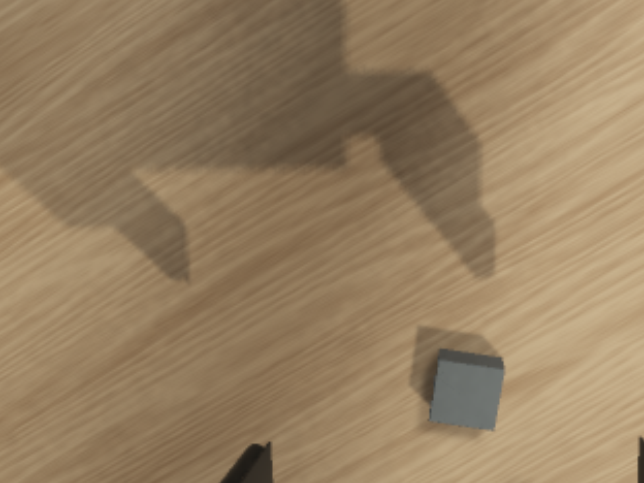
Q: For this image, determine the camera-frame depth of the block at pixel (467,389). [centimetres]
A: 21.6
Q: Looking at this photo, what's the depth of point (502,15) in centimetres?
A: 21.0
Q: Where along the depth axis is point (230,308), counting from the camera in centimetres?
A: 24.8
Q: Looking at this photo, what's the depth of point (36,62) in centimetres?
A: 25.1
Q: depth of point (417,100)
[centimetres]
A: 22.1
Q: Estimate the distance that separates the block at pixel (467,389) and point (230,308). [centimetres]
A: 9.9
